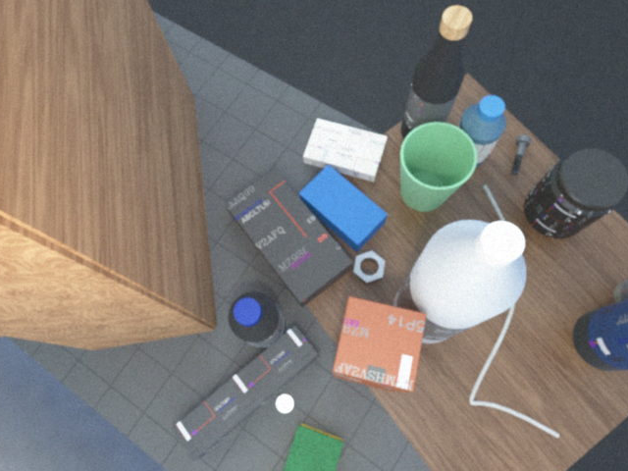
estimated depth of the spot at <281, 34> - 155.2 centimeters.
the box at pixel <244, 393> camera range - 58.9 centimeters.
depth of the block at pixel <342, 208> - 65.9 centimeters.
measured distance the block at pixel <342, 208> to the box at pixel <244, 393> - 27.1 centimeters.
